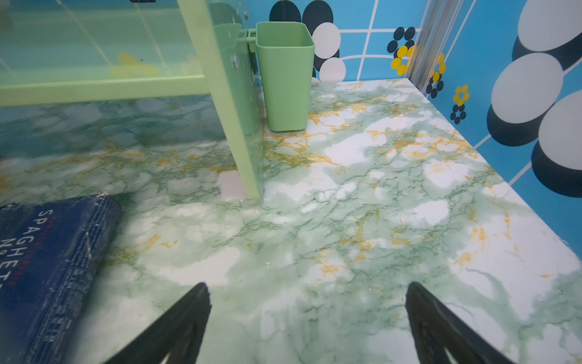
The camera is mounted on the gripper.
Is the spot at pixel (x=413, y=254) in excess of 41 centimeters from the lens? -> Nope
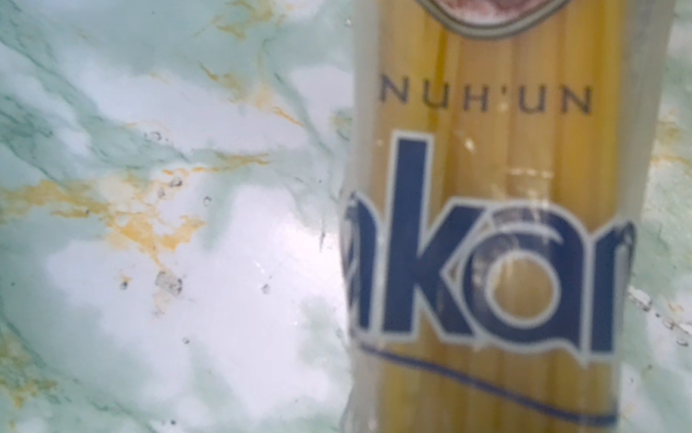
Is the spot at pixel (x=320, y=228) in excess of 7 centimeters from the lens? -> Yep
